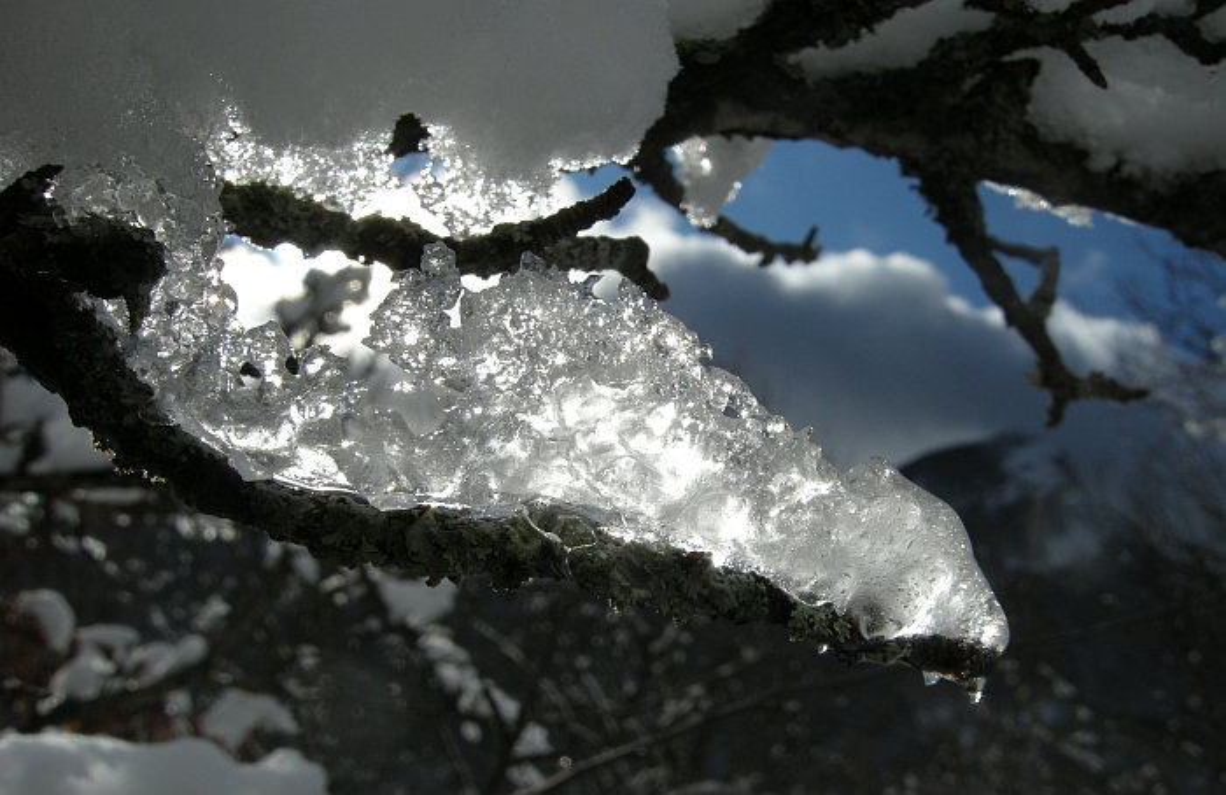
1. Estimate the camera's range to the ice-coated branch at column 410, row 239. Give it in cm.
~20.6 centimetres
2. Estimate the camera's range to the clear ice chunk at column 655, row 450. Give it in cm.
~17.2 centimetres
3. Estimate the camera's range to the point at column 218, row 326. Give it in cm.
~17.0 centimetres
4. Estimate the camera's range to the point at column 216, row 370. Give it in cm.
~16.5 centimetres
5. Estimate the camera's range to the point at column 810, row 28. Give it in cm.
~24.7 centimetres
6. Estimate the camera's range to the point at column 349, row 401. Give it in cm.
~16.9 centimetres
